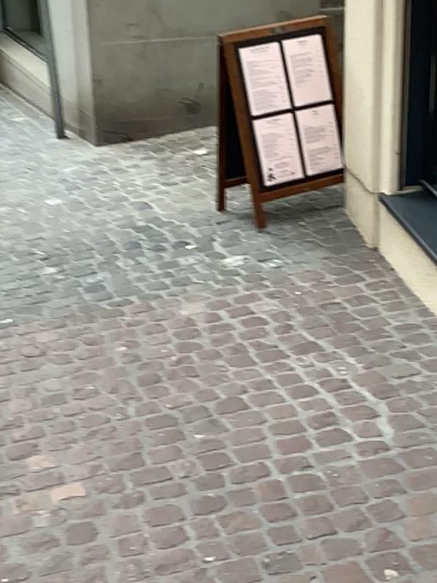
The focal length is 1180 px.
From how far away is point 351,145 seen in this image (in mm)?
4832

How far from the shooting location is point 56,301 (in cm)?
461

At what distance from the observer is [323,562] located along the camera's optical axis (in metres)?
2.73

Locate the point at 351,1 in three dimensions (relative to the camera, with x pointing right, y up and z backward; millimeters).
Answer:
(518, 1134, -4601)

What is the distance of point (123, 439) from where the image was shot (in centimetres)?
342

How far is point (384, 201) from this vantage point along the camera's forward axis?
4.69 m

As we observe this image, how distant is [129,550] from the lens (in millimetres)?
2846

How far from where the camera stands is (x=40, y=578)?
2.76 metres

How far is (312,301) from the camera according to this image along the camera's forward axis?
438 centimetres

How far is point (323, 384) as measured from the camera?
3659mm
